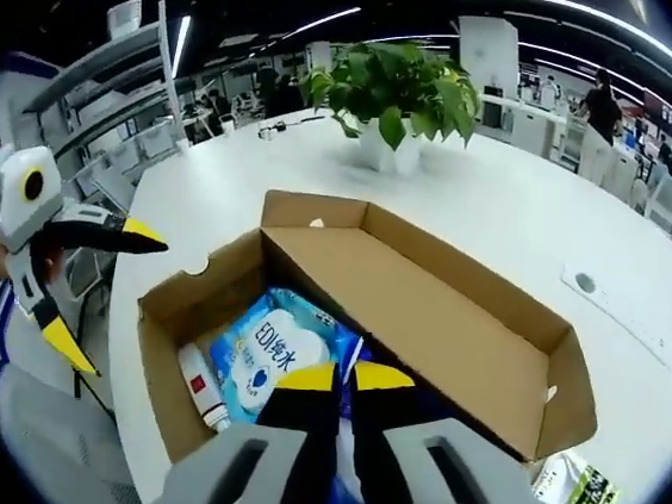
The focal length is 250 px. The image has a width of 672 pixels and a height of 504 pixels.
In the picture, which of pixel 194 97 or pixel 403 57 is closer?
pixel 403 57

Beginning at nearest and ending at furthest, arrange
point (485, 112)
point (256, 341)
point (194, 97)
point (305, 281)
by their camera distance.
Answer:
point (256, 341) → point (305, 281) → point (485, 112) → point (194, 97)

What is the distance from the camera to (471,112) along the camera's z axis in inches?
15.54

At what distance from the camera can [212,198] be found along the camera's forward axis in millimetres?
548

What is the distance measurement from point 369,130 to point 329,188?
5.82 inches

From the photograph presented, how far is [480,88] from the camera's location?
11.971ft

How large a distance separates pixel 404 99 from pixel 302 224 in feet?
0.995

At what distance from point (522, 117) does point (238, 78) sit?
5945mm

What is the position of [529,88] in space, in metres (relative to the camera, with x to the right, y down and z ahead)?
(3.717, -3.189, 2.971)

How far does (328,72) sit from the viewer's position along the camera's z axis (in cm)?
41.1

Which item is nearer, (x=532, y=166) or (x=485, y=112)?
(x=532, y=166)

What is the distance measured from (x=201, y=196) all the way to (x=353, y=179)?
38.9 centimetres

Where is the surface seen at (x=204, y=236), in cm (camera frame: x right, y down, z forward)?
(-24.4, -2.9, 42.1)

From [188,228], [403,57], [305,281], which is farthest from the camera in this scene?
[188,228]

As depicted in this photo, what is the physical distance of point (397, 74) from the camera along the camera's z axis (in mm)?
341

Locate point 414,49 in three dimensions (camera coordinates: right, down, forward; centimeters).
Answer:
(13.3, -35.6, 31.8)

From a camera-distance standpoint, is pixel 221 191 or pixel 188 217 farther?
pixel 221 191

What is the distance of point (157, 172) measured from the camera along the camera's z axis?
37.16 inches

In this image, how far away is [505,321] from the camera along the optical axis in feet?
0.671

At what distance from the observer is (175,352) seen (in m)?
0.204

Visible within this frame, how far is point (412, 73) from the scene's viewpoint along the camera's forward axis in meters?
0.346

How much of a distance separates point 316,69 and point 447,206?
0.381 m

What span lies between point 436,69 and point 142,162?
2121 mm
